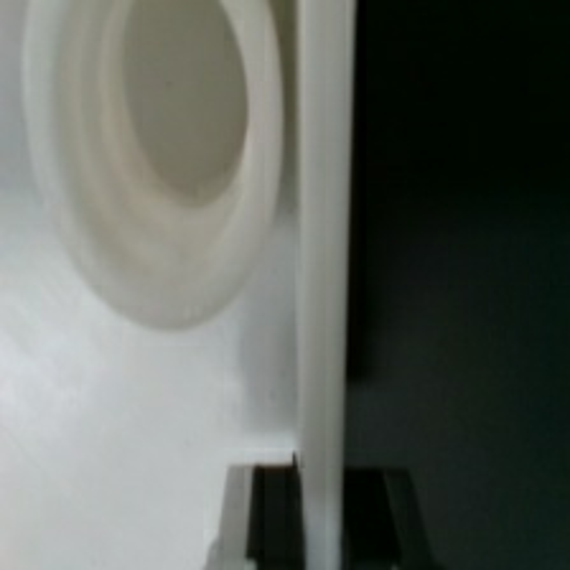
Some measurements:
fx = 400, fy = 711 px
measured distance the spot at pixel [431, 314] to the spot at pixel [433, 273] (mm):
7
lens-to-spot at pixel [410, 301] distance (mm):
106
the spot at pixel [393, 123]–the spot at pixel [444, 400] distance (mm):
47
